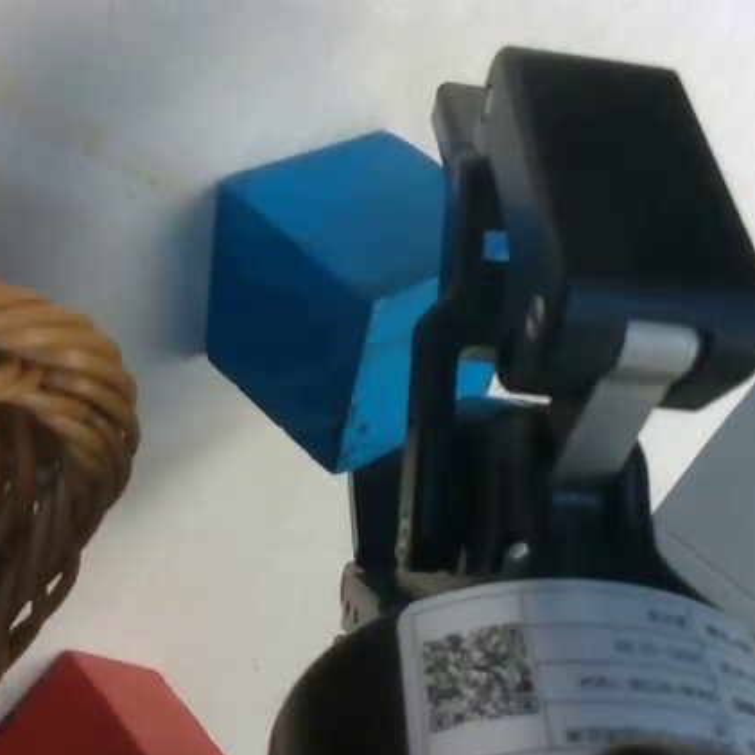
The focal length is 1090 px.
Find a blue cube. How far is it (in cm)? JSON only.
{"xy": [327, 235], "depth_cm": 22.1}
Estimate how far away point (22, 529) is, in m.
0.17
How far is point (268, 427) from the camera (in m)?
0.30
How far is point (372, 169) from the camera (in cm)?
24.2
